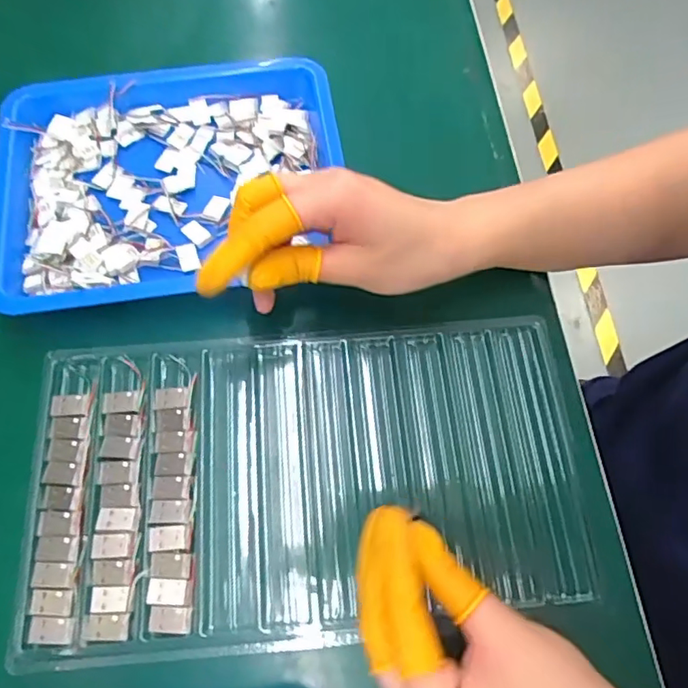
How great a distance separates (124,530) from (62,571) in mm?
34

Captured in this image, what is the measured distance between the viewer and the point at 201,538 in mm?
277

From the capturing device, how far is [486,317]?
13.05 inches

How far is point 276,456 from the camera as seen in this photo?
0.996 ft

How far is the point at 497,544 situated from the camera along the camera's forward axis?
28.8 centimetres

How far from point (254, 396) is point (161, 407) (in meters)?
0.051

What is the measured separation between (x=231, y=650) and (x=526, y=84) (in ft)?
4.977

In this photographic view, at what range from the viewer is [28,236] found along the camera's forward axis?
0.340 metres

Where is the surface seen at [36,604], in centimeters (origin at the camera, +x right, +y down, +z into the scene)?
(-15.0, 12.7, 26.1)

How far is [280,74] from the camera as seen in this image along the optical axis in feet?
1.242

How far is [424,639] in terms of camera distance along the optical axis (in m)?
0.211

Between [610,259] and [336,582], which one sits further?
[610,259]

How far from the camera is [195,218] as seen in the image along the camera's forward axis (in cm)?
35.0

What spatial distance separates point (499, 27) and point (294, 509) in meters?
1.627

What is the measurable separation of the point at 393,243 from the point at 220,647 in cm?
21.3

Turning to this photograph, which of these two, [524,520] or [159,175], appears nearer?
[524,520]

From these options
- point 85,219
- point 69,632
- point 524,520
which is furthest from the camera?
point 85,219

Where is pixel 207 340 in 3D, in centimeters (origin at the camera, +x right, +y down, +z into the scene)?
(-8.1, -0.2, 32.3)

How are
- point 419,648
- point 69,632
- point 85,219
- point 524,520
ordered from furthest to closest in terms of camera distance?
point 85,219
point 524,520
point 69,632
point 419,648

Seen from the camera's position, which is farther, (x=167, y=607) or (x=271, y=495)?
(x=271, y=495)

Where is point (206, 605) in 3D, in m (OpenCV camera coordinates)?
(-0.068, 0.128, 0.264)

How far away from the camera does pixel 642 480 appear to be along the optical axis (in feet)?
1.009

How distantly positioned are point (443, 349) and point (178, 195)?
0.644ft
